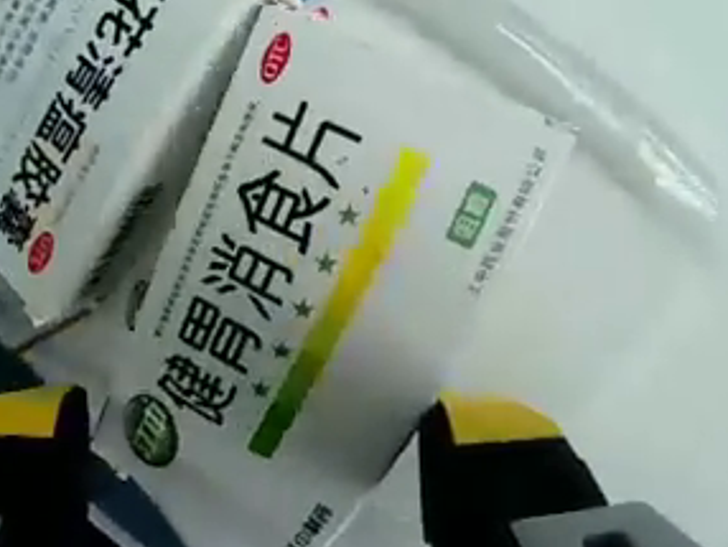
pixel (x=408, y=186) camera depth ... 9.7 cm
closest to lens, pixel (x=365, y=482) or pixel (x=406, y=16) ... pixel (x=365, y=482)
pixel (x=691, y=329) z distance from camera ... 15.3 cm
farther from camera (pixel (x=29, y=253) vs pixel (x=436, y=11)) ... pixel (x=436, y=11)
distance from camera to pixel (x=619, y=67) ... 13.6 cm
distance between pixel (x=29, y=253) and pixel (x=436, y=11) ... 12.5 cm
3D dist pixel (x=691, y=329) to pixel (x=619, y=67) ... 8.5 cm
